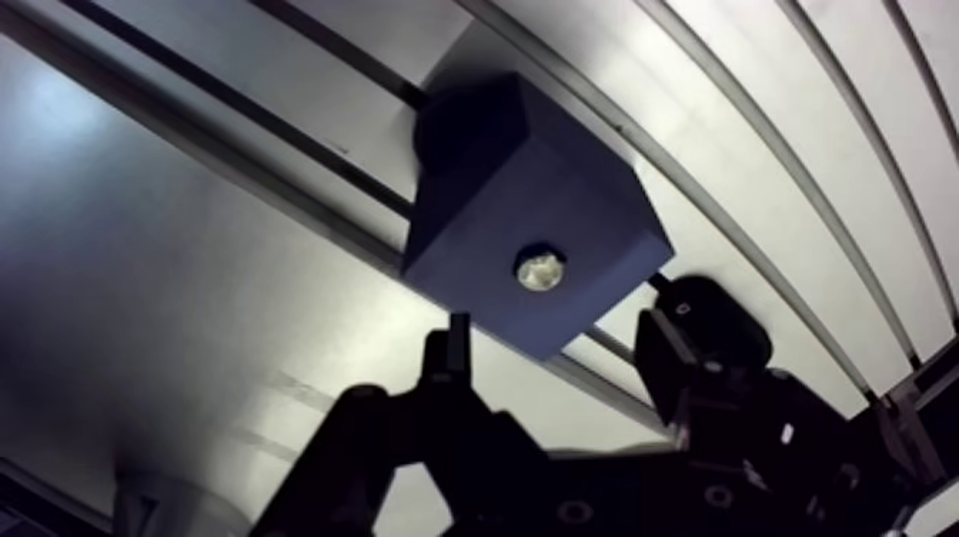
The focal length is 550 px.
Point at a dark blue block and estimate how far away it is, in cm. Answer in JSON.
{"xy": [527, 184], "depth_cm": 18.0}
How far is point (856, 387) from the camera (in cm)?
34.9
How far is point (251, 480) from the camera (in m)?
0.415
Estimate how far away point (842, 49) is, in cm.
20.0
